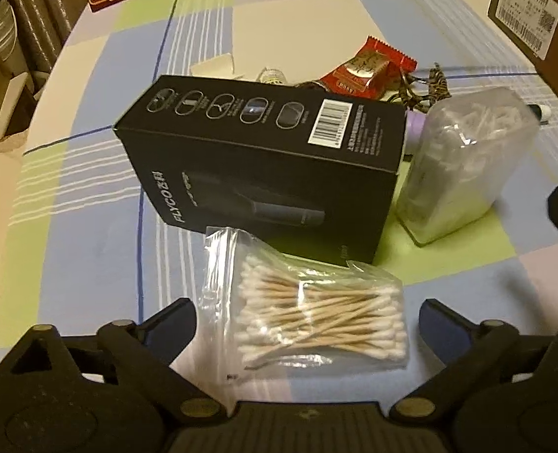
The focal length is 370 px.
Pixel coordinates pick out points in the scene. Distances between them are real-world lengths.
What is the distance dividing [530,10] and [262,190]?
338mm

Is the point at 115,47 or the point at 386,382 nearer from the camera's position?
the point at 386,382

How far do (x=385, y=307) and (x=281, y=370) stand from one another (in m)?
0.06

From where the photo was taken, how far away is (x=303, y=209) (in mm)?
158

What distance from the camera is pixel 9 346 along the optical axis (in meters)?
0.17

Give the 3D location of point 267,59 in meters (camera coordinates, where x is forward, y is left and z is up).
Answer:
(0.294, 0.012, 0.143)

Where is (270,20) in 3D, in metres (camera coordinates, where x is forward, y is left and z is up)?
(0.328, 0.012, 0.206)

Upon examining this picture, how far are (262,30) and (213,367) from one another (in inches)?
11.73

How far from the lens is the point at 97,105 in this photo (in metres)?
0.28

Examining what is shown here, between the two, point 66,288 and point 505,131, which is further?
point 66,288

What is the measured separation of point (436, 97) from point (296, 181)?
6.49 inches

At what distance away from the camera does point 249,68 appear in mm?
288

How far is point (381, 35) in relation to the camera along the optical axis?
0.31 metres

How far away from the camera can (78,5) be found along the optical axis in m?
1.09

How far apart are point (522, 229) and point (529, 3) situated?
25.3cm

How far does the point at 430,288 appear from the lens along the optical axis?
0.18 meters

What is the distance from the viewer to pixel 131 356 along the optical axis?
0.08 meters

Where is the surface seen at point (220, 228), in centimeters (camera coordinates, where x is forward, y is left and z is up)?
(19.3, 3.1, -0.1)

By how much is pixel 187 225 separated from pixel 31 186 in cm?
15.1

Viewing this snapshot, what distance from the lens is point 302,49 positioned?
29.9 centimetres

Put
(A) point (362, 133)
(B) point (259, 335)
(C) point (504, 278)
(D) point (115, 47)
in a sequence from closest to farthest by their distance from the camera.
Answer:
(A) point (362, 133) < (B) point (259, 335) < (C) point (504, 278) < (D) point (115, 47)

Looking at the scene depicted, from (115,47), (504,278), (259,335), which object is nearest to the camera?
(259,335)
